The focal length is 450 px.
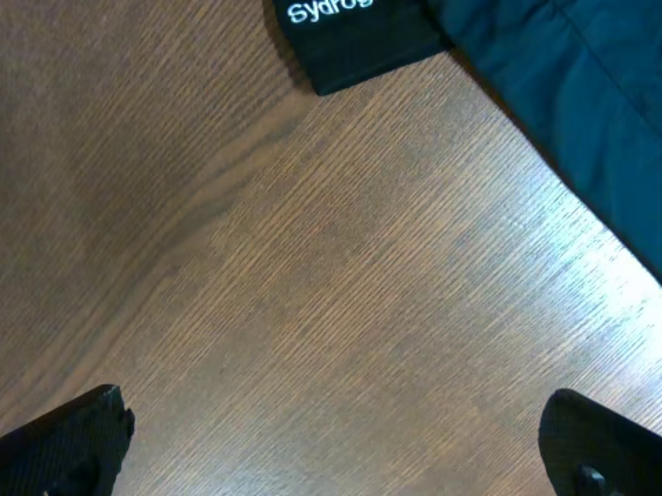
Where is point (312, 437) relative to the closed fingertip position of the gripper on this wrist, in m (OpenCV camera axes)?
(-0.011, 0.075, 0.164)

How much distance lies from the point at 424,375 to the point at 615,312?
0.109m

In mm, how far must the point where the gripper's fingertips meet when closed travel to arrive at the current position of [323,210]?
145

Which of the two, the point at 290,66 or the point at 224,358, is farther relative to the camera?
the point at 224,358

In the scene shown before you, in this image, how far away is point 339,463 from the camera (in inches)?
10.34

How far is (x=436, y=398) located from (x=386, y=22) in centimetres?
19.8

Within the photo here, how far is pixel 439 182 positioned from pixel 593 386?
0.148 meters

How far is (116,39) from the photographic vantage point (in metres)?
0.213

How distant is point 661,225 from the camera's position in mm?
227

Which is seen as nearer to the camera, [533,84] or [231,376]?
[533,84]

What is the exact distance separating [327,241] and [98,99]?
13.3 centimetres

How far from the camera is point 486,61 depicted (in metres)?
0.209

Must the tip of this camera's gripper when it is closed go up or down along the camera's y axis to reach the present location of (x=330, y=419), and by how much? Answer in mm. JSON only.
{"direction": "down", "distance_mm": 64}

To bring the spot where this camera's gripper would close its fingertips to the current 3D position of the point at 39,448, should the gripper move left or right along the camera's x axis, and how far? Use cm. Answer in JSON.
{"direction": "left", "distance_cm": 4.5}

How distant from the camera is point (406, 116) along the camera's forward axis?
0.716 feet

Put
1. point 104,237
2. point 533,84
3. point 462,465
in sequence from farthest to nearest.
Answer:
point 462,465 → point 104,237 → point 533,84

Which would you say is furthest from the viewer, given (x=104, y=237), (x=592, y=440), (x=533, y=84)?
(x=104, y=237)

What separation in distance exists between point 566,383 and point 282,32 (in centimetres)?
24.0

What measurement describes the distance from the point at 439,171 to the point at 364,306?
8.0cm

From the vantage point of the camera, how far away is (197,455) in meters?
0.263

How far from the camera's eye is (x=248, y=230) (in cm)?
23.2

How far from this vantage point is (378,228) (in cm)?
23.1

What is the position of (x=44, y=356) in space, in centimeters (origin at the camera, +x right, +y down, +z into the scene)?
(-16.0, 6.1, 25.0)

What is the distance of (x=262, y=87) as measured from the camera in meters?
0.216

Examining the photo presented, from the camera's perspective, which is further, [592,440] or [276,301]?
[276,301]

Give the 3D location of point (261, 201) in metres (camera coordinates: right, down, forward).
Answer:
(-0.035, -0.024, 0.229)

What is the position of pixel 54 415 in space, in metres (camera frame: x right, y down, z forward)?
(-0.047, 0.029, 0.077)
